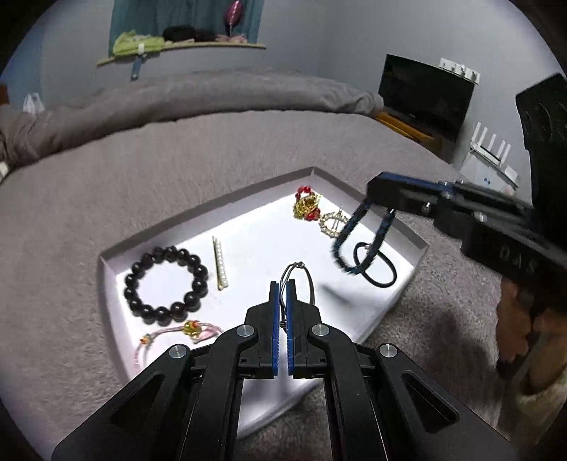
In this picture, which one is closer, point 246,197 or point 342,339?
point 342,339

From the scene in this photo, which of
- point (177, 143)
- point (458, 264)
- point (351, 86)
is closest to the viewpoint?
point (458, 264)

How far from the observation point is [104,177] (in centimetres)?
28.9

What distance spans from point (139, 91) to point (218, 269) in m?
0.657

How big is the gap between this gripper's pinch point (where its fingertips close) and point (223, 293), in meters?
0.075

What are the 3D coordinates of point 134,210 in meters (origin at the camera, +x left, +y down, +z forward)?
(0.199, -0.033, 0.241)

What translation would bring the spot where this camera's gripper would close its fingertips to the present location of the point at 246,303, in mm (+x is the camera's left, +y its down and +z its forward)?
(31, 23, 46)

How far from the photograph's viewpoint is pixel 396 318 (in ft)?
0.572

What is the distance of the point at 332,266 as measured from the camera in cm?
21.5

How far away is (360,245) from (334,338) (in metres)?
0.183

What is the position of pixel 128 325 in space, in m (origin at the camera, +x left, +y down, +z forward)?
(0.132, 0.077, 0.140)

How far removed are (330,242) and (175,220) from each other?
167 mm

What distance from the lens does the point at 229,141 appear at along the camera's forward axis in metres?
0.415

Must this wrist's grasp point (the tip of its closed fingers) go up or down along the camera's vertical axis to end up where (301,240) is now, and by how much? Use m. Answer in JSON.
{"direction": "up", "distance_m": 0.029}

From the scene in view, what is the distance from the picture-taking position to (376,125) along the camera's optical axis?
71.4cm

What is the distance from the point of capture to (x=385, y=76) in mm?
1167

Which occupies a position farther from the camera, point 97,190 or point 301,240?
point 97,190

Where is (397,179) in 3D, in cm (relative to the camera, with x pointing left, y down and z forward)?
(-6.4, -3.1, 10.9)

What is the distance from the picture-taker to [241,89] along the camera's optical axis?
55.9 cm

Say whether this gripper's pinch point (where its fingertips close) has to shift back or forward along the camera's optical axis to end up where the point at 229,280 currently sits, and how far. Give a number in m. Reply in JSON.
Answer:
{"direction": "forward", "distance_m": 0.061}

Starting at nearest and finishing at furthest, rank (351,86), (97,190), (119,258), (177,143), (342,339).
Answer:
(342,339), (119,258), (97,190), (177,143), (351,86)

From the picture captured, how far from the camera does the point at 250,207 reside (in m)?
0.259

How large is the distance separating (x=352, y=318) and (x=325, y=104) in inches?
29.94

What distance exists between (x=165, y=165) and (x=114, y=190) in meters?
0.102

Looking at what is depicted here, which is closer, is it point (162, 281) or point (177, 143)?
point (162, 281)

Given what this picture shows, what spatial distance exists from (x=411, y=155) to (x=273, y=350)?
2.140ft

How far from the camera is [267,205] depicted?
273 millimetres
